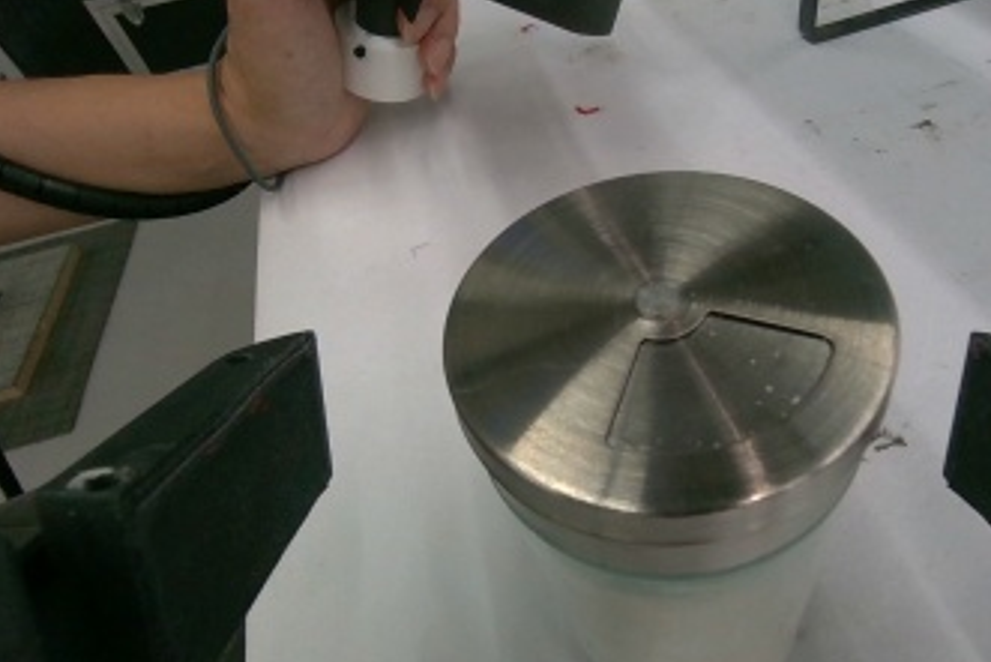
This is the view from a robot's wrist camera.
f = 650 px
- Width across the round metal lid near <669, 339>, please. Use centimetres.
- Close to 4.5 centimetres.
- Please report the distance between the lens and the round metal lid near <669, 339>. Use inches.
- It's roughly 2.7 inches from the lens.
